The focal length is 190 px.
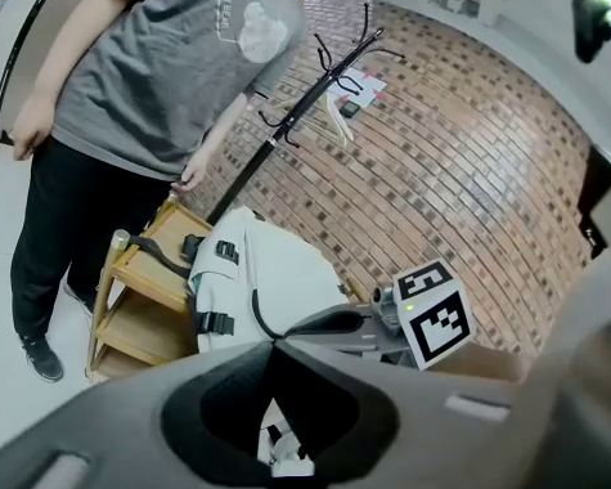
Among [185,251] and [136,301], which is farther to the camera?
[136,301]

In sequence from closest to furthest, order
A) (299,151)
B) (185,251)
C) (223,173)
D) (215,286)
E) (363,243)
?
(215,286) < (185,251) < (363,243) < (299,151) < (223,173)

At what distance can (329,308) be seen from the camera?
25.5 centimetres

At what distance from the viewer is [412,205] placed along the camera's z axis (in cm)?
86.1

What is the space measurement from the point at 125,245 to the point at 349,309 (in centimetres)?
32.4

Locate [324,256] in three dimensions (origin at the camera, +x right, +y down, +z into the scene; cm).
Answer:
(9.8, 6.1, 98.8)

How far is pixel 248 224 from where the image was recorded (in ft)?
1.31

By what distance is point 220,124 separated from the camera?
1.467 ft

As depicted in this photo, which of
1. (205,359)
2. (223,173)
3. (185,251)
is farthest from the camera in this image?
(223,173)

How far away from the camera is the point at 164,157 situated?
35.2 cm

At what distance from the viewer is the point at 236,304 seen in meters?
0.29

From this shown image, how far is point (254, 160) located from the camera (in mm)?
753

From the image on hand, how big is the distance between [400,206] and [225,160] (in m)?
1.14

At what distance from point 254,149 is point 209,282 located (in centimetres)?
112.5

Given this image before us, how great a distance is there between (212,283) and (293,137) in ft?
3.45

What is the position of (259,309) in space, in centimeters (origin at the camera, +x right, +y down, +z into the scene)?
(-7.5, 10.9, 30.6)

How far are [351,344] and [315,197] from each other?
0.90 m

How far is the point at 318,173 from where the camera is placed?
100.9 centimetres

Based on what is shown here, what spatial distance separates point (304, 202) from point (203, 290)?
83.4cm

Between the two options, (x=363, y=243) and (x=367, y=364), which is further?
(x=363, y=243)

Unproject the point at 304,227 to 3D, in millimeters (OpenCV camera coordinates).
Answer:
(-6, -92, 1029)

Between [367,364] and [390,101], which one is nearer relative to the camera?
[367,364]

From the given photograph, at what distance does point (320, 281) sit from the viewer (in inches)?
18.36
